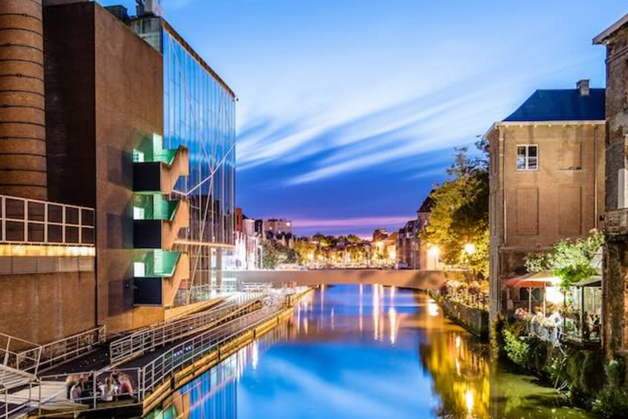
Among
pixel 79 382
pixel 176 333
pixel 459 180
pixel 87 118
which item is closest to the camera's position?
pixel 79 382

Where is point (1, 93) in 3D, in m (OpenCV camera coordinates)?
(-11.08, -4.10, 25.15)

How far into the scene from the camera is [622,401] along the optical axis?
842 inches

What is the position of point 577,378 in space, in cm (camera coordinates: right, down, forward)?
(792, 509, 2397)

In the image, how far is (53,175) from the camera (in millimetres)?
28052

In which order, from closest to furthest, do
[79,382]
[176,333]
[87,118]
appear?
[79,382] → [87,118] → [176,333]

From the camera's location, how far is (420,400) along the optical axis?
27905 mm

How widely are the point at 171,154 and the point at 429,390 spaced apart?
15.4 metres

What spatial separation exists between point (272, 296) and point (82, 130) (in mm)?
38757

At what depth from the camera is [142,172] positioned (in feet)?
105

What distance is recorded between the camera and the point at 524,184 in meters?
38.1

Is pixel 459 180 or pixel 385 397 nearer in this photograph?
pixel 385 397

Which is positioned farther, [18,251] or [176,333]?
[176,333]

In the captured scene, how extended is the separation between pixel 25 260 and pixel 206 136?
68.3 ft

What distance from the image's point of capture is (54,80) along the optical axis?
28210 millimetres

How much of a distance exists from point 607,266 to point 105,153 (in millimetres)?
18286

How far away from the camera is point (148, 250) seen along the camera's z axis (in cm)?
3328

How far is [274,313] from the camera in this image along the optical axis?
5509 cm

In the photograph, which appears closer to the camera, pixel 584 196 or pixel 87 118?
pixel 87 118

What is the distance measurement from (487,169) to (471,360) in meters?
17.3

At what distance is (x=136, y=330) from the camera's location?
32372mm

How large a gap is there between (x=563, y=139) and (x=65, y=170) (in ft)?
79.2

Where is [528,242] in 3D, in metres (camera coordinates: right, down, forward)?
(10.52, 1.58, 38.30)
